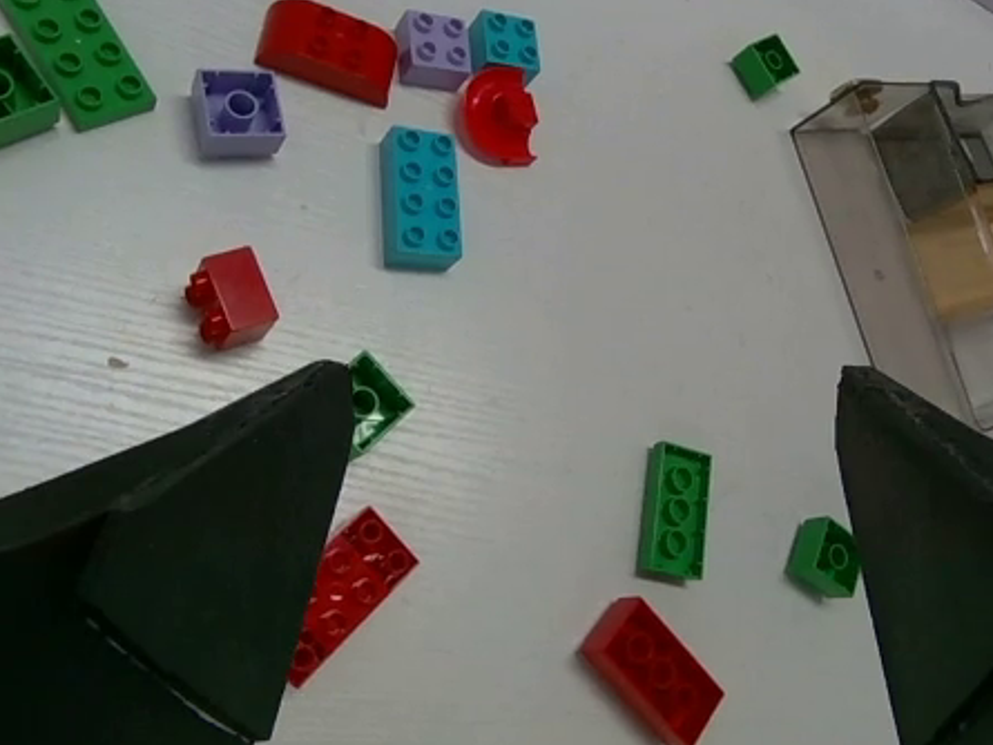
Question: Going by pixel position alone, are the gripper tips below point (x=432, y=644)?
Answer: no

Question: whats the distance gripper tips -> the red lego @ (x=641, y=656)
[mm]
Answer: 284 millimeters

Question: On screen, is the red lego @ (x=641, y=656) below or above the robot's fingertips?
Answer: below

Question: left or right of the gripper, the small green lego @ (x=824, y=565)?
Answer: right

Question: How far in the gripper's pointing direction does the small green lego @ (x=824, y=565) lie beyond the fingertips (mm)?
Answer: 100 millimeters

